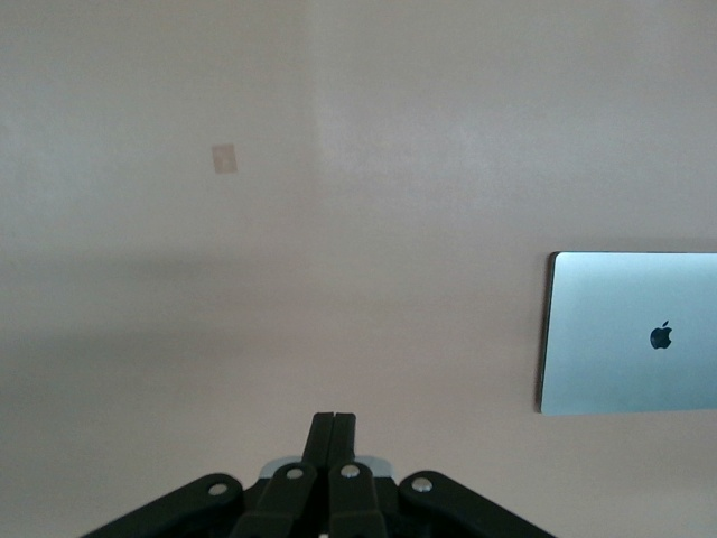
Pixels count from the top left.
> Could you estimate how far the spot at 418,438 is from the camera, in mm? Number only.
547
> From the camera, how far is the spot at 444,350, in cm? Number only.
53.1
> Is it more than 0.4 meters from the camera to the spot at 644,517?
yes
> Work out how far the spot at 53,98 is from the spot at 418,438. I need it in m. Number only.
0.558
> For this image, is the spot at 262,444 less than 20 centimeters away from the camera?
no
